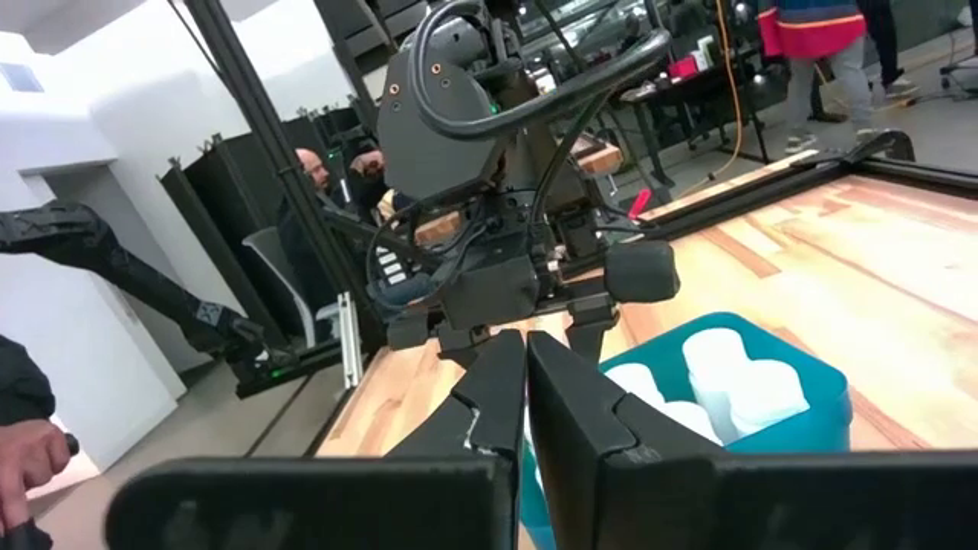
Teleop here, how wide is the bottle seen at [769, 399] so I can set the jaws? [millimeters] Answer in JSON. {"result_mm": 37}
